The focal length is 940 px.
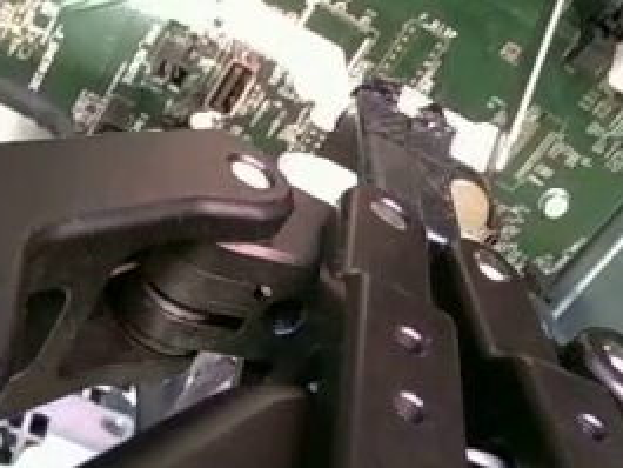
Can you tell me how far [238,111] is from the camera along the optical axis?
219 millimetres

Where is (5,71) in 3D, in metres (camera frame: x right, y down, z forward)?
(-0.069, -0.037, 0.211)

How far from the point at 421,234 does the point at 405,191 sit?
0.55 inches

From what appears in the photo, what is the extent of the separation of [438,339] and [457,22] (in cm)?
12.8

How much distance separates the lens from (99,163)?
10.1 cm

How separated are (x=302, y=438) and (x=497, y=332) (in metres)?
0.037

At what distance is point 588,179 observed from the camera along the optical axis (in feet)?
0.770

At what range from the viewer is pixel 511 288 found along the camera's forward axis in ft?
0.418

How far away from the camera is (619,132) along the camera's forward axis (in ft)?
0.747

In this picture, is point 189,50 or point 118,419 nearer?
point 118,419

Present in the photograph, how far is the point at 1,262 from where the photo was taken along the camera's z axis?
79 mm

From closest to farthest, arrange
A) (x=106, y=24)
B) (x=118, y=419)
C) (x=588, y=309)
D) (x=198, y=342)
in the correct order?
(x=198, y=342) < (x=118, y=419) < (x=106, y=24) < (x=588, y=309)

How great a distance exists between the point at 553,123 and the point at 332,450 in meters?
0.166

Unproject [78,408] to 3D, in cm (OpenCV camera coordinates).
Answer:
(-4.2, 3.2, 17.1)

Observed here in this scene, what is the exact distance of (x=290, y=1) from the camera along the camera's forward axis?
20.6 cm

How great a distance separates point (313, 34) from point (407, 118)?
0.186 feet

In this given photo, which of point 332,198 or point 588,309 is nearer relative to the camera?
point 332,198

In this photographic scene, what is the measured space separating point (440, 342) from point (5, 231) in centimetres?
4.5

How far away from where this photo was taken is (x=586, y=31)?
0.198 metres

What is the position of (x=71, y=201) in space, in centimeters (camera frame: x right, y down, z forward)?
(-2.4, -0.3, 9.2)

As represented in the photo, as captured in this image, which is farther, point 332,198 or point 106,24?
point 106,24

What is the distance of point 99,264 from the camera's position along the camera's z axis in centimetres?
9.6

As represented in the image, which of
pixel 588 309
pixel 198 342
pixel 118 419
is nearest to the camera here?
pixel 198 342
